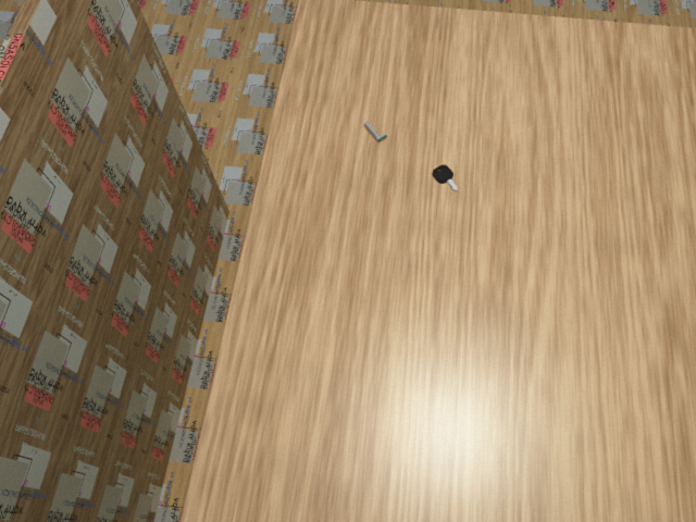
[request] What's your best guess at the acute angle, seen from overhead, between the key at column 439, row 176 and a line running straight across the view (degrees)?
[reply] approximately 57 deg
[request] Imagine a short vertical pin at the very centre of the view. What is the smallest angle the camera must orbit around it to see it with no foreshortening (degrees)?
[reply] approximately 64 deg
